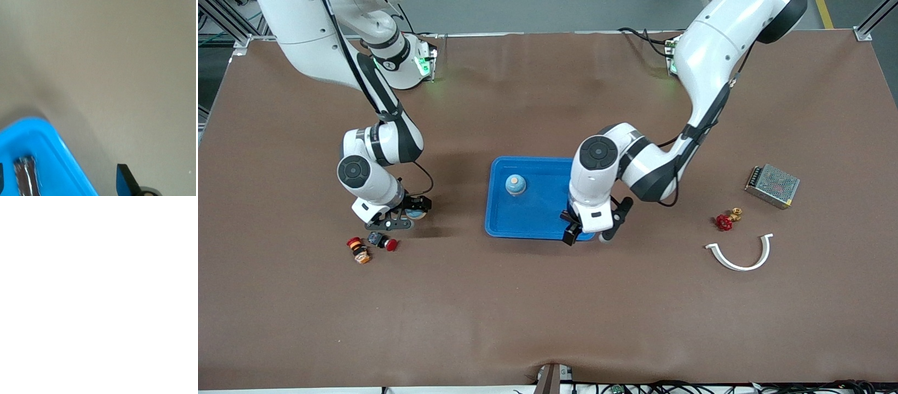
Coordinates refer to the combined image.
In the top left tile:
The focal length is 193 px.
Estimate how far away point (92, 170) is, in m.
0.289
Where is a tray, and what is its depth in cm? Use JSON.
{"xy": [77, 172], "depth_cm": 25.1}
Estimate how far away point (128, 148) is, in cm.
29.1
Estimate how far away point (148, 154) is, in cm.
29.6
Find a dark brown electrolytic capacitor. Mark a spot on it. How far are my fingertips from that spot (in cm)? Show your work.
Where the fingertips would meet: pixel (60, 174), depth ≈ 16.4 cm
Dark brown electrolytic capacitor: pixel (27, 180), depth ≈ 24.3 cm
Forward = object depth − fingertip depth = 24.3 − 16.4 = 7.9 cm
Right of the fingertips ≈ -4.6 cm
Down from the fingertips ≈ 3.7 cm
Straight-line distance = √(forward² + right² + down²) = √(7.9² + (-4.6)² + 3.7²) = 9.9 cm
